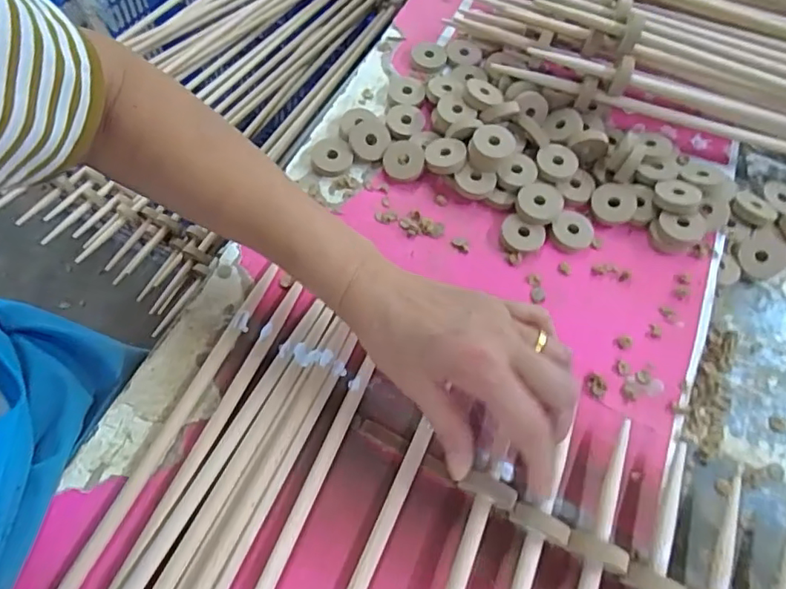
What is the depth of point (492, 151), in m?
0.47
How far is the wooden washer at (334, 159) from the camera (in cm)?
49.0
